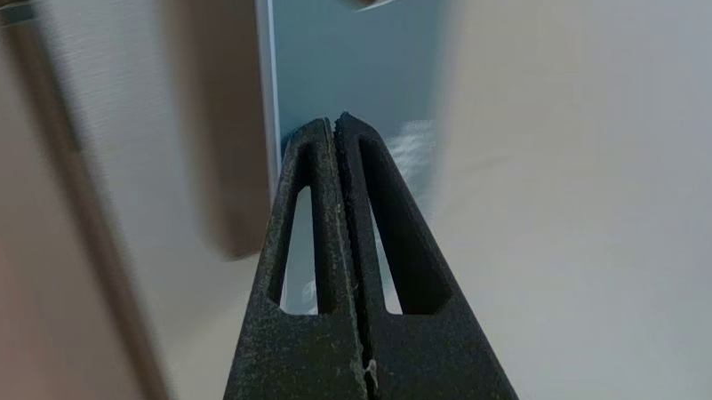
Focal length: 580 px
How far is the spot at pixel column 706, row 126 from where the picture was taken? Give it in centimetres. Return JSON. -> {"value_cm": 37.6}
What's the z-distance of the spot at pixel column 76, row 318 from the camera? Give it in centimetres. Return JSON. -> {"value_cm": 28.6}
How far does the spot at pixel column 499, row 228 lie from the point of view of this shot? Give it in centimetres. Return JSON. -> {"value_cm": 34.7}
From where this photo was taken, how far away is the spot at pixel column 532, row 244? Give it in centimetres. Return JSON. -> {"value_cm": 37.2}
Checking: how far is the spot at pixel column 499, row 228 from the spot at pixel column 76, row 318? Give it in centimetres. Return JSON. -> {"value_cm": 23.7}
What's the depth of the spot at pixel column 635, row 32 in this frame? Give it in centimetres. Return JSON. -> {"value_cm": 29.5}
Checking: how far is the spot at pixel column 652, row 155 from my camera right now? Give it in centimetres. Return JSON. -> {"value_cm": 37.0}
